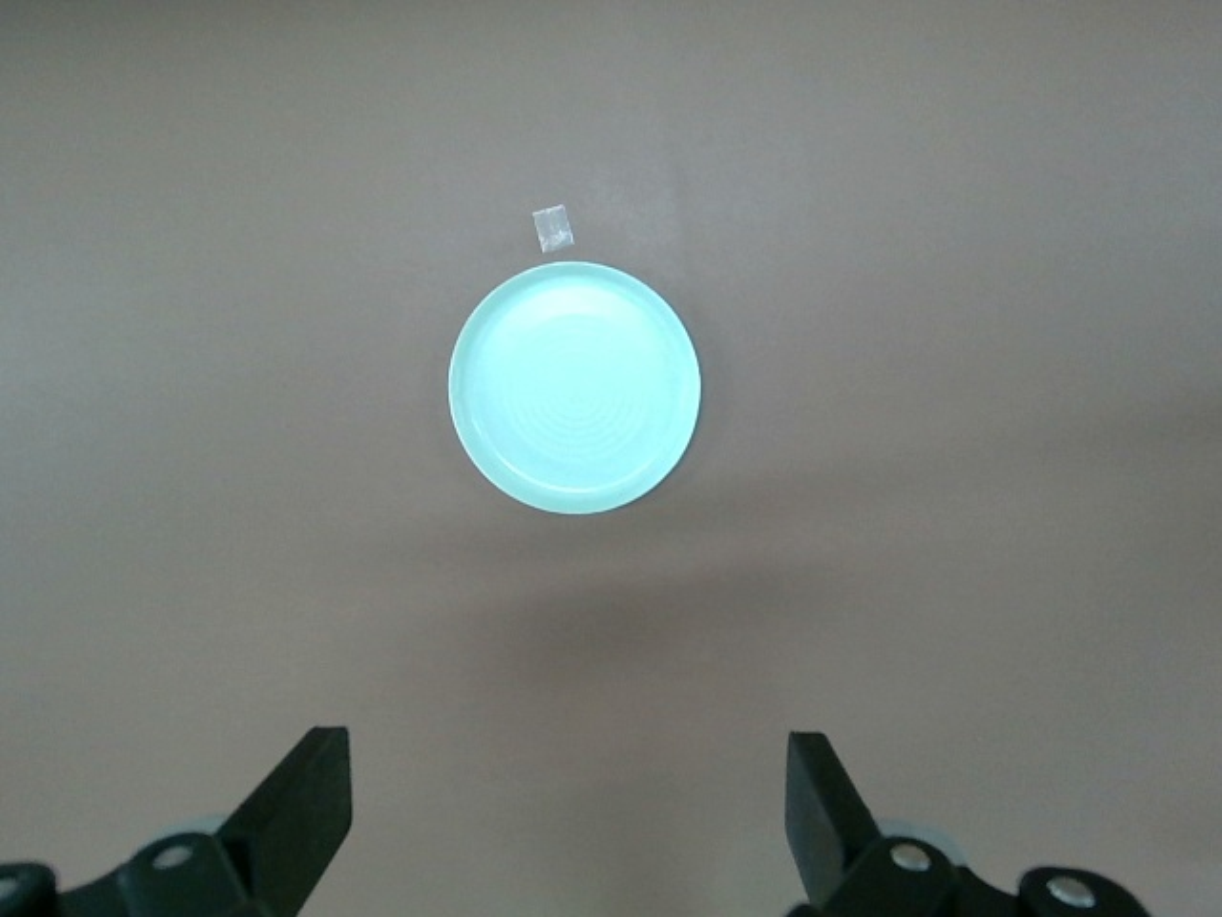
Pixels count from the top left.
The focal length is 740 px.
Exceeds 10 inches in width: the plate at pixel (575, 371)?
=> Nope
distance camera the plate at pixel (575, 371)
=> 53.9 centimetres
